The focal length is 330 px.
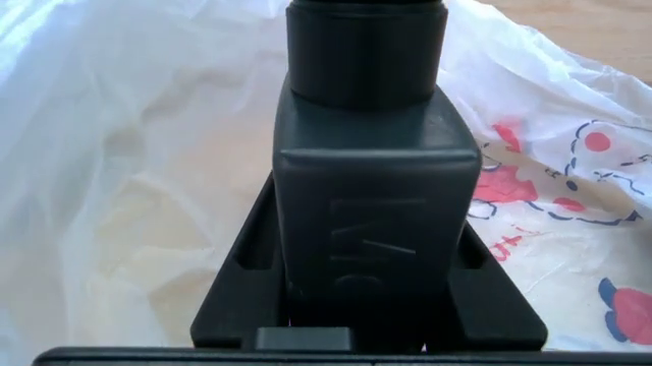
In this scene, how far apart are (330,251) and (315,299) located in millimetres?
15

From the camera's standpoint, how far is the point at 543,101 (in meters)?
0.192

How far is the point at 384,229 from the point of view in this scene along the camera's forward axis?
0.061 meters

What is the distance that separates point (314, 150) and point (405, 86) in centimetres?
2.3

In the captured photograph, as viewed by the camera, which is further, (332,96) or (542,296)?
(542,296)

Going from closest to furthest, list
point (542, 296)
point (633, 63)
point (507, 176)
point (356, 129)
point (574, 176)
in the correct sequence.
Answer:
point (356, 129) < point (542, 296) < point (574, 176) < point (507, 176) < point (633, 63)

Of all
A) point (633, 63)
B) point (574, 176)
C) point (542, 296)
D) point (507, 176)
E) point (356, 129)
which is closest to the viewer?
point (356, 129)

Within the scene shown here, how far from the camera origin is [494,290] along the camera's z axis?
0.242 ft

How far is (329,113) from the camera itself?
2.47 inches

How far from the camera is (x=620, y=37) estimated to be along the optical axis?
1.048 feet

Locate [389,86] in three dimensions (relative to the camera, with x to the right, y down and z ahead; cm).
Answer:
(1.2, -1.8, 6.1)

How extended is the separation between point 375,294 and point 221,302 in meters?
0.033

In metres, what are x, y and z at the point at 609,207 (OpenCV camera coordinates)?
(0.148, 0.012, 0.169)

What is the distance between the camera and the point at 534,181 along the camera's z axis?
0.650 ft

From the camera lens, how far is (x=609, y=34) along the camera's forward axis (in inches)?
12.60

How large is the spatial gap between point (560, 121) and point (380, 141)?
0.604 feet

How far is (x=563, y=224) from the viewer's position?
0.176 m

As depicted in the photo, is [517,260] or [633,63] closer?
[517,260]

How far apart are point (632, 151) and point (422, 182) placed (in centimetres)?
17.6

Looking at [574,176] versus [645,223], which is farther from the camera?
[574,176]

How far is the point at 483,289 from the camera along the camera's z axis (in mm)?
74

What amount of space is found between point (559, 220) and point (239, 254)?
0.584ft

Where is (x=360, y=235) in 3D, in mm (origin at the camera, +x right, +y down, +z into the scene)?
(7, 9, 61)
